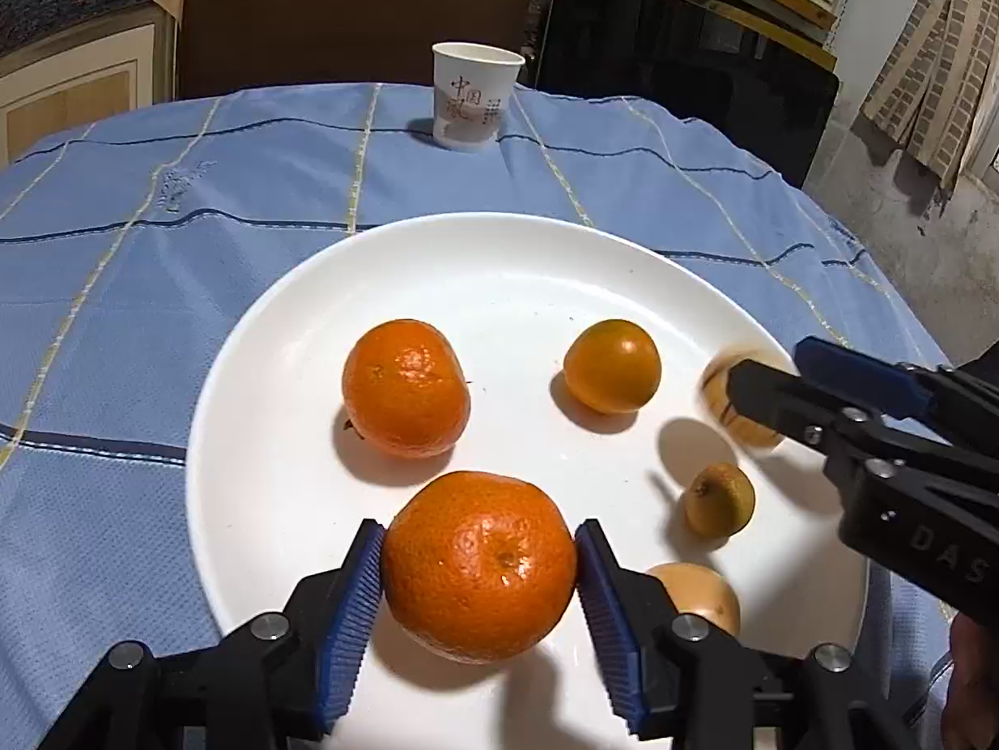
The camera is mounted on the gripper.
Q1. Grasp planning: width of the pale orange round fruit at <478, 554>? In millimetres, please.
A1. ~44 mm.

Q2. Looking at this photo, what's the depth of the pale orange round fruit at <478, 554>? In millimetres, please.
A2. ~99 mm.

